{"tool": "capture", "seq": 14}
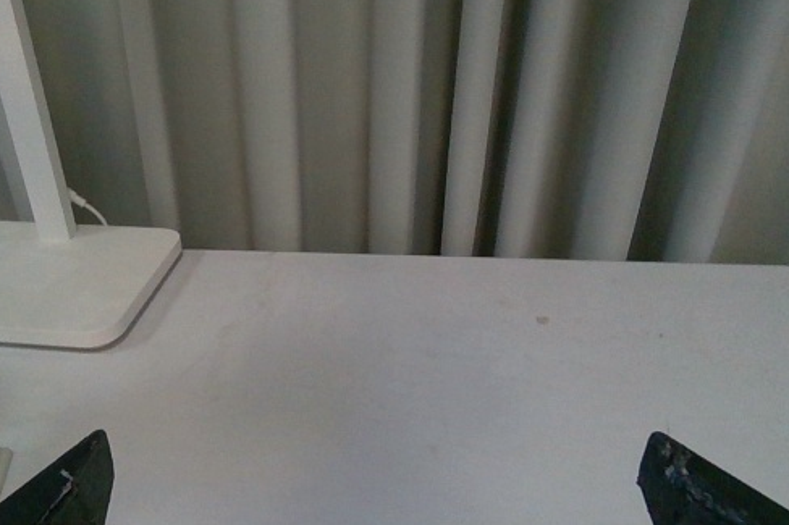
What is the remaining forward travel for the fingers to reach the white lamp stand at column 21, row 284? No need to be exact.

33 centimeters

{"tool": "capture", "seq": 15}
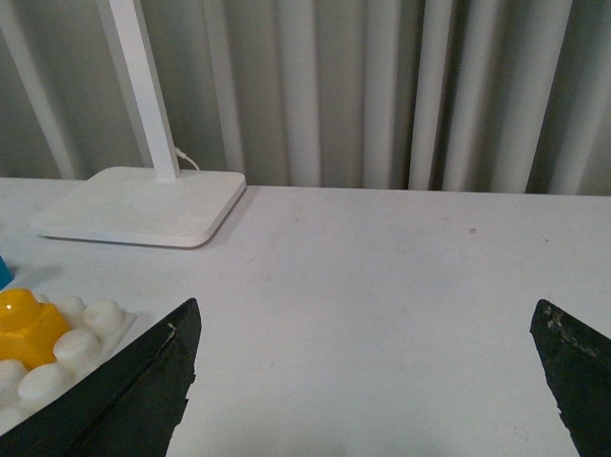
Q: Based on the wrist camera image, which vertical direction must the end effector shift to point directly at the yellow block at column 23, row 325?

down

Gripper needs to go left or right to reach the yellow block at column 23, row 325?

left

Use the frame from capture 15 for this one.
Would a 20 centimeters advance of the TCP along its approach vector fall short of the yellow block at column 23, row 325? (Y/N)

N

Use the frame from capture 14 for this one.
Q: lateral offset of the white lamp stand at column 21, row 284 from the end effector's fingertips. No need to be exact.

left 22 centimeters

